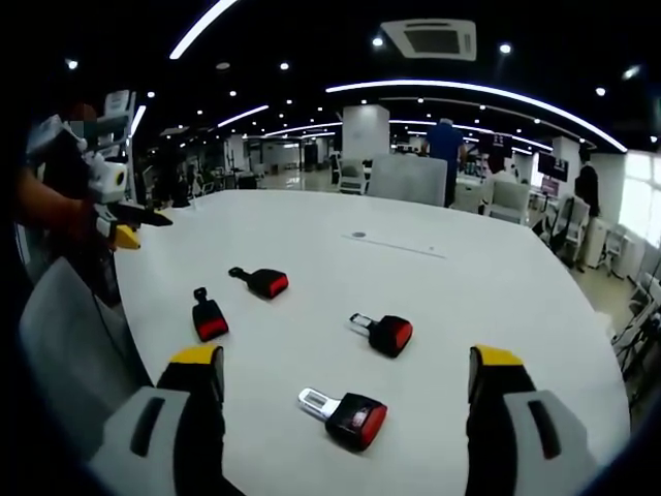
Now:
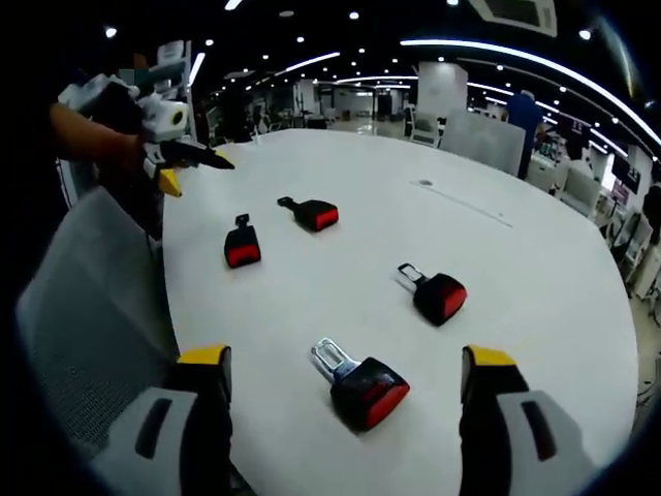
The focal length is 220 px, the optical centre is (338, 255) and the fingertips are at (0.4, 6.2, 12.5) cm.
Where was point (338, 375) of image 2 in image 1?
[326, 414]
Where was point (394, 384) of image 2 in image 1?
[374, 408]
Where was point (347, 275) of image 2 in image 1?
[308, 333]
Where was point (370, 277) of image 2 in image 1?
[327, 331]
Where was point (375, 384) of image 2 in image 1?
[359, 412]
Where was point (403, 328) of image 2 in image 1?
[365, 364]
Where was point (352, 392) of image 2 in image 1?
[343, 422]
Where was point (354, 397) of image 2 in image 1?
[346, 426]
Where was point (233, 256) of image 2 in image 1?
[204, 330]
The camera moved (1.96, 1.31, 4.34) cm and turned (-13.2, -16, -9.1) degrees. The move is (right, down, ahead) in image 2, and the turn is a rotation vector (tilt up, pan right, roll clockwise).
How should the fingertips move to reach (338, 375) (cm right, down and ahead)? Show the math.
Same point in image 1: (326, 414)
Lens distortion: too large to triangulate
Depth ~ 16.0 cm
Right of the camera ~ 0.0 cm
Down from the camera ~ 9.8 cm
From the fingertips = (right, down, depth) - fingertips = (0.0, 9.8, 16.0) - (0.4, 6.2, 12.5) = (-0.4, 3.6, 3.5) cm
Would the fingertips close on that exact spot? no
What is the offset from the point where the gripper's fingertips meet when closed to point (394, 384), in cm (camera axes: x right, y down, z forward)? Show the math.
Same point in image 1: (374, 408)
Lens distortion: too large to triangulate
Depth ~ 13.4 cm
Right of the camera ~ 4.0 cm
Down from the camera ~ 9.3 cm
From the fingertips = (right, down, depth) - fingertips = (4.0, 9.3, 13.4) - (0.4, 6.2, 12.5) = (3.6, 3.1, 0.9) cm
Would the fingertips close on that exact spot? no
